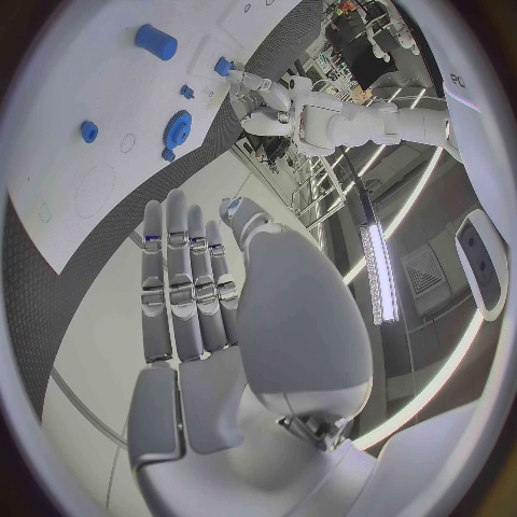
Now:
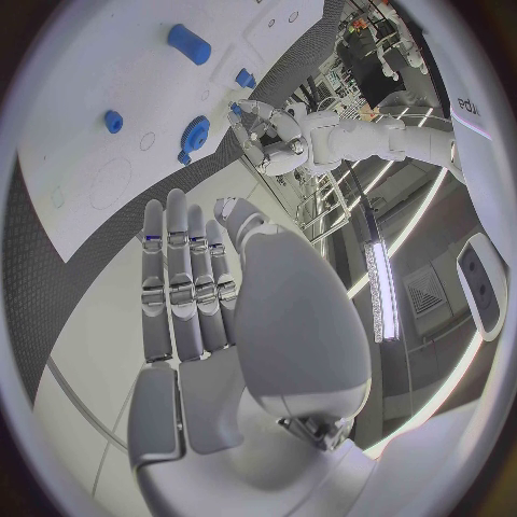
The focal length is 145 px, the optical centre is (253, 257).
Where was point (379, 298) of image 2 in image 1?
[377, 281]
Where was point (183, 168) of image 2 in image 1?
[169, 165]
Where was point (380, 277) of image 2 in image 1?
[377, 259]
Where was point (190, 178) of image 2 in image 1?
[177, 174]
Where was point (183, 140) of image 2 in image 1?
[165, 137]
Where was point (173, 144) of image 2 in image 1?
[155, 143]
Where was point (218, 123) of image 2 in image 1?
[200, 115]
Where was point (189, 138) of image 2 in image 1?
[170, 134]
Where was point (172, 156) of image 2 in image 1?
[156, 155]
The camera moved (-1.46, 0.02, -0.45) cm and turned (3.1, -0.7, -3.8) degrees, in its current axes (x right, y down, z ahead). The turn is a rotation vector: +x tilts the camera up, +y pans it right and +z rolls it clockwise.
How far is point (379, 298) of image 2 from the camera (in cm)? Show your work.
Match in image 1: (377, 281)
Lens distortion: too large to triangulate
Depth ≈ 43.2 cm
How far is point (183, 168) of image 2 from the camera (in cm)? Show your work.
Match in image 1: (169, 165)
Lens distortion: too large to triangulate
Depth ≈ 28.6 cm
